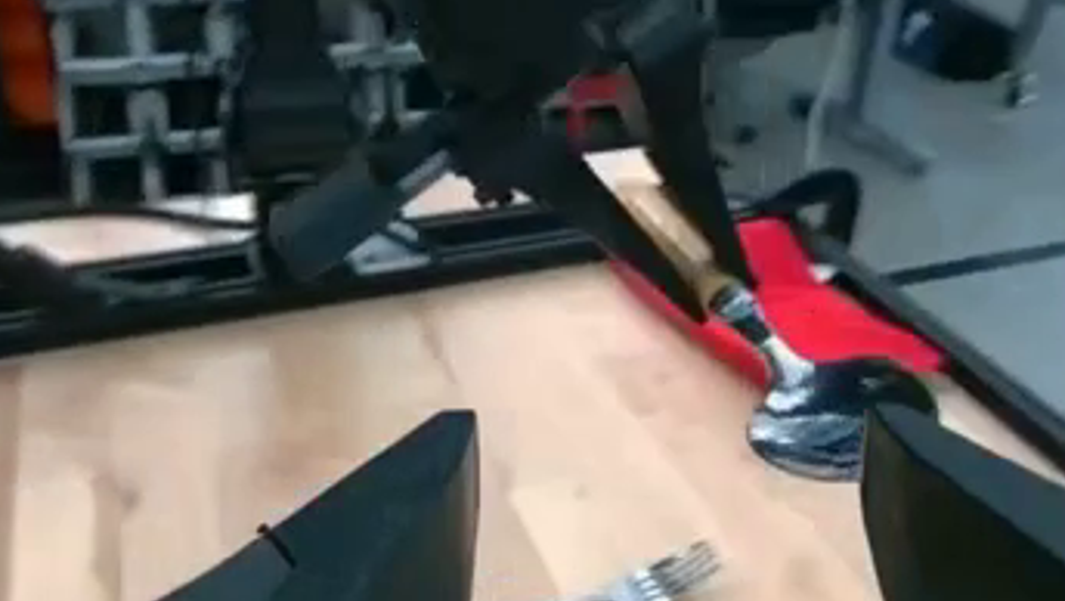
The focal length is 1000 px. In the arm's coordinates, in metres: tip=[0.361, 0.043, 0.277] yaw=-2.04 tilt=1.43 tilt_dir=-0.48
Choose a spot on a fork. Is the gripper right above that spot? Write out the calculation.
Fork: pixel (642, 574)
Spot straight below the gripper: below the image
Offset right in the image ~ 0.032 m
Offset up in the image ~ 0.258 m
Image right, in the arm's axes = (cos(yaw), sin(yaw)) = (cos(-2.04), sin(-2.04)) = (-0.452, -0.892)
Image up, in the arm's axes = (-sin(yaw), cos(yaw)) = (0.892, -0.452)
Move = offset right * image right + offset up * image up = 0.032 * (-0.452, -0.892) + 0.258 * (0.892, -0.452) = (0.216, -0.145) m
Target = tip + move = (0.361, 0.043) + (0.216, -0.145) = (0.577, -0.102) m
Length of the move = sqrt(0.216**2 + (-0.145)**2) = 0.260 m
Lined up (within 0.02 m)? 0.260 >= 0.02, so no
